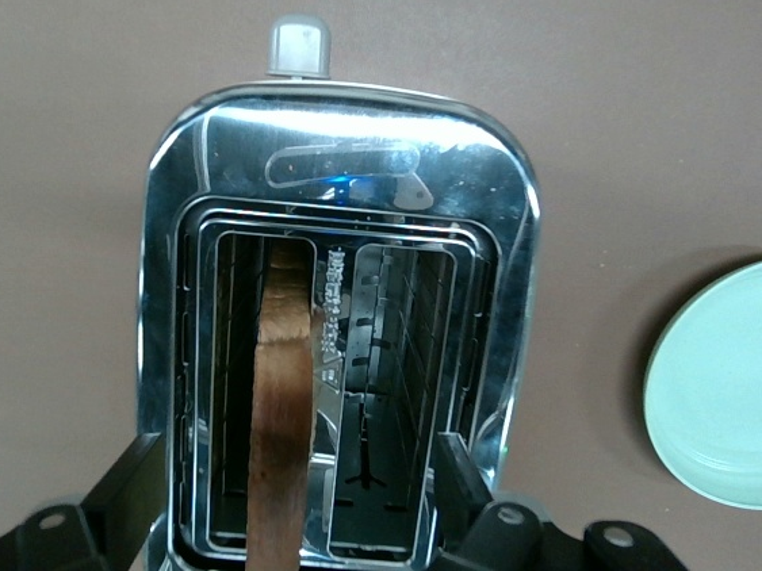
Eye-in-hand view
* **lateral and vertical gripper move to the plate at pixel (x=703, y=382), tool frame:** right 11 inches, down 2 inches
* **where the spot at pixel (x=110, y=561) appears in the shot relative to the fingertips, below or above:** below
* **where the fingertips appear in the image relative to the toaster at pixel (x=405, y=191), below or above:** below
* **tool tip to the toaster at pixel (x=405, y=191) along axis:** 1 inch
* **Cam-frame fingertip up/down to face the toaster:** up
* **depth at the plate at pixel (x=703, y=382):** 15 inches
